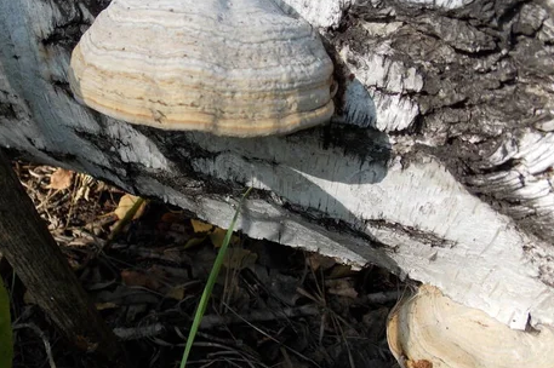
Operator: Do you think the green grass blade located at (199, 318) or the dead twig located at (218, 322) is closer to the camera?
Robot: the green grass blade
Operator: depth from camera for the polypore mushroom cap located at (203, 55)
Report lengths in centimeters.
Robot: Roughly 40.9 centimeters from the viewpoint.
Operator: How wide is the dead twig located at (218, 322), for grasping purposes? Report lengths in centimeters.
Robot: Around 0.8 centimeters, I'd say.
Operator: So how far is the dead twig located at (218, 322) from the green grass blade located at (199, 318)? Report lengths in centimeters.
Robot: 22.4 centimeters or so.
